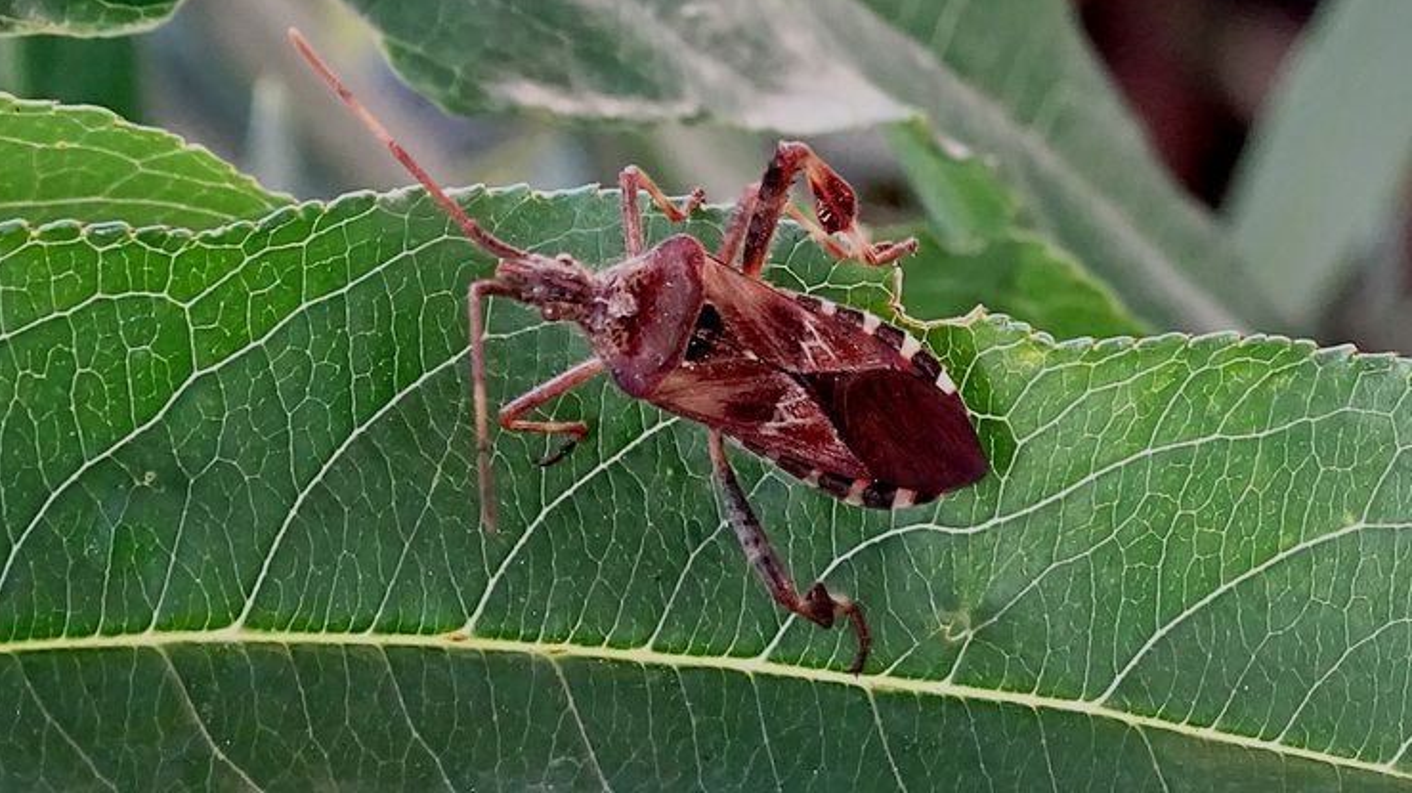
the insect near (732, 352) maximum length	2.8 cm
